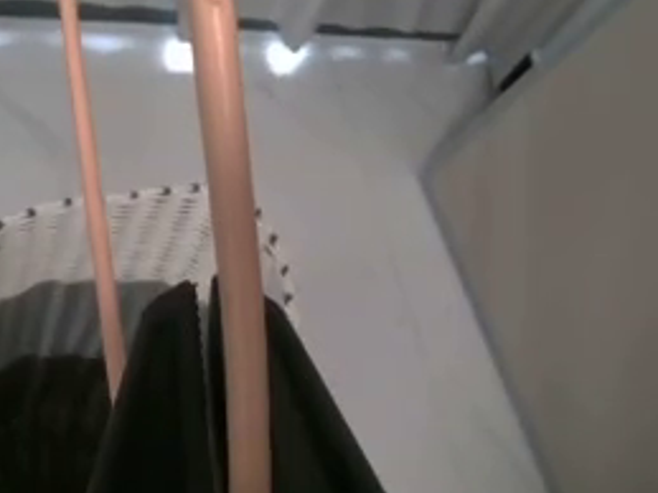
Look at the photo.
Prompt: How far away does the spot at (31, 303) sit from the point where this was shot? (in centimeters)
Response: 82.2 cm.

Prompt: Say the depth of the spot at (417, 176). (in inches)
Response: 62.0 in.

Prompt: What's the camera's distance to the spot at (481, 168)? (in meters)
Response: 1.476 m.

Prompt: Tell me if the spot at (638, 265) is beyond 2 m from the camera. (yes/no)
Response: No.

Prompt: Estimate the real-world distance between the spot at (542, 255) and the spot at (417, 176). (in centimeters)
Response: 30.0 cm.

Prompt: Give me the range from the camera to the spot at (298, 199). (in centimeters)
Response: 142.3 cm.

